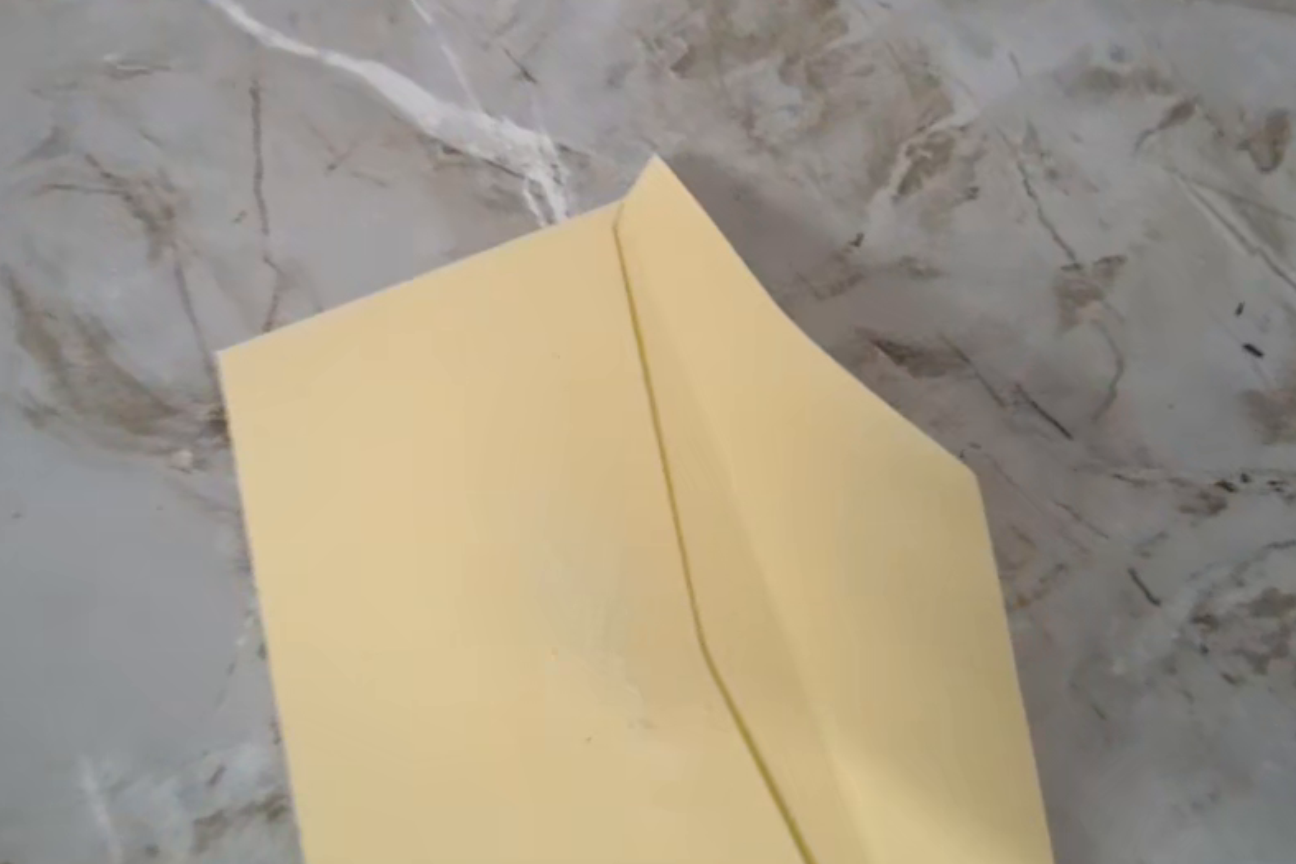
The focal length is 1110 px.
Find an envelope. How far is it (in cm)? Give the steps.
Location: (550, 718)
Edges: (302, 847), (1025, 720)
Apparent size = √((1025 − 302)² + (847 − 720)²) = 734 px
True size ≈ 14.6 cm
Distance from the camera = focal length × true size / apparent size = 1110 × 14.6 / 734 = 22.1 cm
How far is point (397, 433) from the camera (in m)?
0.265
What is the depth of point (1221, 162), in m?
0.268
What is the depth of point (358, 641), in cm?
24.6
